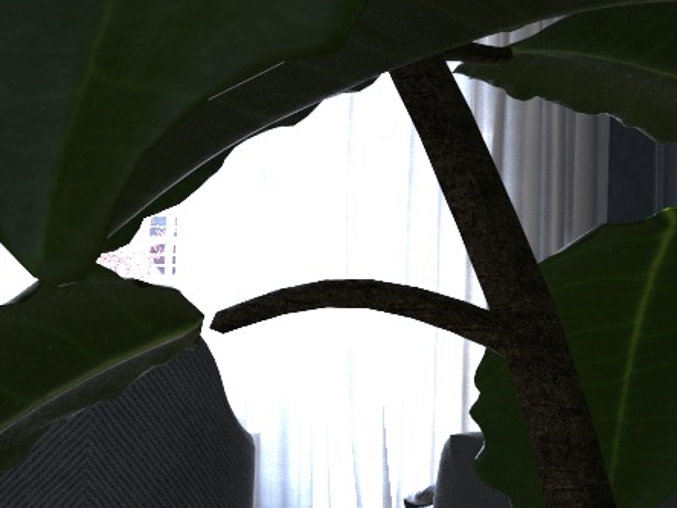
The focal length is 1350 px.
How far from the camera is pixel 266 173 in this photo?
5.83m

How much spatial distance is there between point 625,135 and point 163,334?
5.82 metres

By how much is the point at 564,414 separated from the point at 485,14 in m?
0.11

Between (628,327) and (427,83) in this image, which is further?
(628,327)

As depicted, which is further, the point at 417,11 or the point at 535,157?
the point at 535,157

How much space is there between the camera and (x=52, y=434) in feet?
7.49

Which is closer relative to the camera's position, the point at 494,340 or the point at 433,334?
the point at 494,340

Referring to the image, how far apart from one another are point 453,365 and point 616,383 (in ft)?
17.5

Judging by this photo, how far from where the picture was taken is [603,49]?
46 cm

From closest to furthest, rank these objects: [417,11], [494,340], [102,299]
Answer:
[417,11] < [102,299] < [494,340]

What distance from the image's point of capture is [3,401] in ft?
0.97

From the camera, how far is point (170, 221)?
6.27m

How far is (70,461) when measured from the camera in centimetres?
228

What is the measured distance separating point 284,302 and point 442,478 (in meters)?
2.20

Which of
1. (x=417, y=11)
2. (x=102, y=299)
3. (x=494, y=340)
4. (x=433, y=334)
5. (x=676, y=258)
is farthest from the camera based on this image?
(x=433, y=334)

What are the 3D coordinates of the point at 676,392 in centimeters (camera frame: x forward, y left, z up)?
(39, -10, -4)

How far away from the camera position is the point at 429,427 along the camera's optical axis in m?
5.65

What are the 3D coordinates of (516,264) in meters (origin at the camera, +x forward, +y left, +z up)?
(0.32, -0.04, 0.00)

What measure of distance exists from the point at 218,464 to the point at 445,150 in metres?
2.15

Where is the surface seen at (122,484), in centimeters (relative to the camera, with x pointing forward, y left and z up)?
(230, 37, -39)

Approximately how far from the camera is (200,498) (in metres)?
2.38

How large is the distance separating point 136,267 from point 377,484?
1.56 meters

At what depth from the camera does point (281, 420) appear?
5.65 meters
